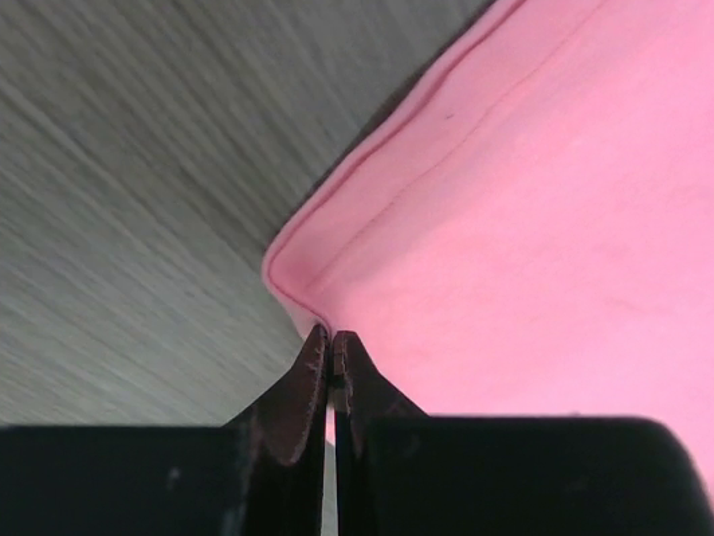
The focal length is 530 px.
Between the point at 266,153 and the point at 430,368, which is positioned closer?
the point at 266,153

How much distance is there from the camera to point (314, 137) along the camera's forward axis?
14.2cm

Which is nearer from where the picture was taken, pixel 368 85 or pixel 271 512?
pixel 271 512

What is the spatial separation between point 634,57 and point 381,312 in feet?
0.359

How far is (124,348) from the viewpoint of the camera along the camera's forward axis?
0.162m

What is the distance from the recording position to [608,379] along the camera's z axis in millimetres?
245

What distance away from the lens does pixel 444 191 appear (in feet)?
0.533

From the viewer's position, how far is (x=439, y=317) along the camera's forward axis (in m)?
0.191

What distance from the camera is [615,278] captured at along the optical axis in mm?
207

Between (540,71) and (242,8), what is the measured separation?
8.4 centimetres

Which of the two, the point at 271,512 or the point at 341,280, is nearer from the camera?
the point at 271,512

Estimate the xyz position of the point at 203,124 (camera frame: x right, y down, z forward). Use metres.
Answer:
(-0.039, -0.036, 0.131)

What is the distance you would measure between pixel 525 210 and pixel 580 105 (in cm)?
3.6

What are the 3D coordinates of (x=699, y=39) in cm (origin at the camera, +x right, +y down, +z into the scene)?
(10.3, -6.8, 15.9)

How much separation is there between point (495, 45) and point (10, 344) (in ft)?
0.527

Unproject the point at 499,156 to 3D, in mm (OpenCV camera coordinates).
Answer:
(43, -34, 162)

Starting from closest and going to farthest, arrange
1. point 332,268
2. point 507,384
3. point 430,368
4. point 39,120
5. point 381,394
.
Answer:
point 381,394 → point 39,120 → point 332,268 → point 430,368 → point 507,384

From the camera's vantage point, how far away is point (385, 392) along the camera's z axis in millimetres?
95

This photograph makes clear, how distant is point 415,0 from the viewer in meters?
0.130

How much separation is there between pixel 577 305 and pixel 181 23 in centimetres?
17.1

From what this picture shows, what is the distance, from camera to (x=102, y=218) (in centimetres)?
13.7

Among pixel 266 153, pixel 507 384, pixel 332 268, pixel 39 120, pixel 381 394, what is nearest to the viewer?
pixel 381 394

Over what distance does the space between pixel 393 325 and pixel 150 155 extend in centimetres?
9.8
